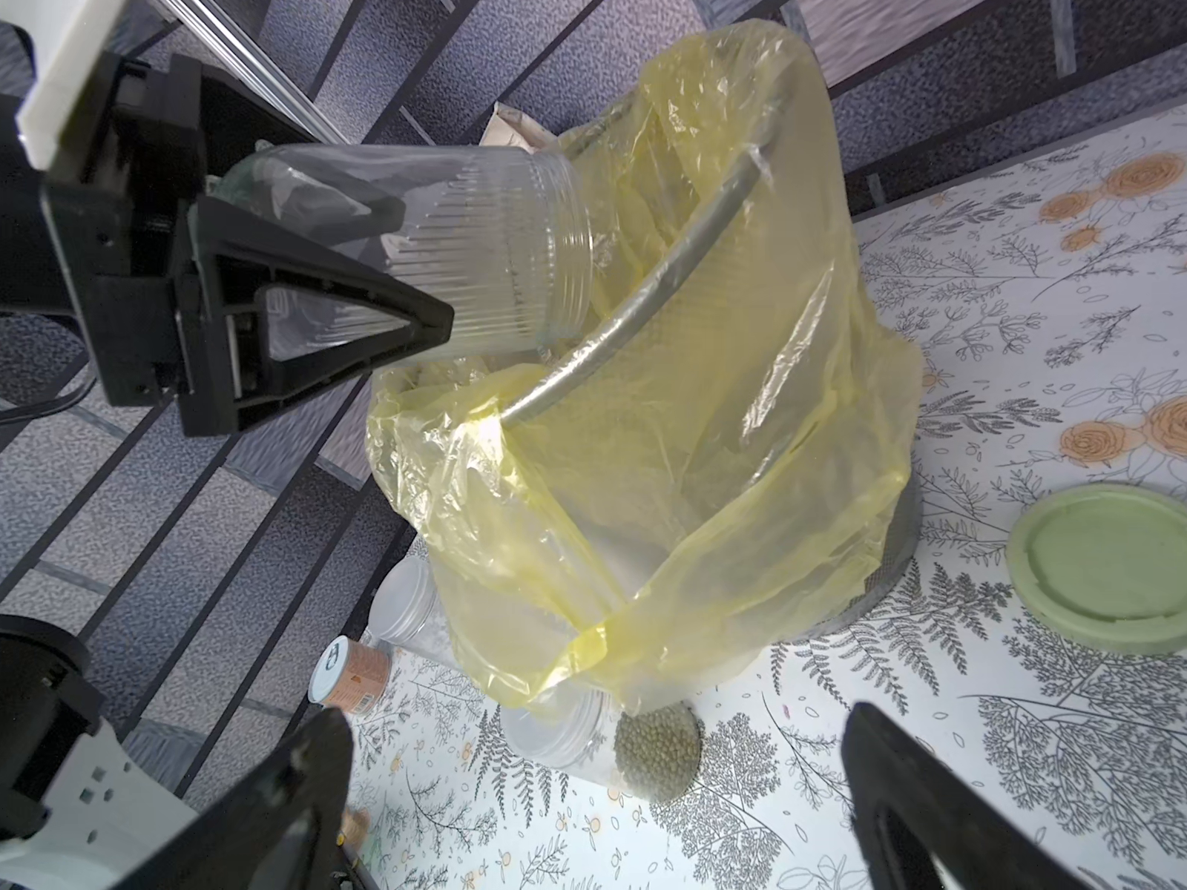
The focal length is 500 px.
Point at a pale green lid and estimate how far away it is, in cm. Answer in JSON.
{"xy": [1119, 569], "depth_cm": 24.6}
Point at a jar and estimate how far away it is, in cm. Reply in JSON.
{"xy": [487, 254], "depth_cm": 19.1}
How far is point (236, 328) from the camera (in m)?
0.145
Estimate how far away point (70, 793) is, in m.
0.269
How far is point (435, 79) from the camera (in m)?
0.644
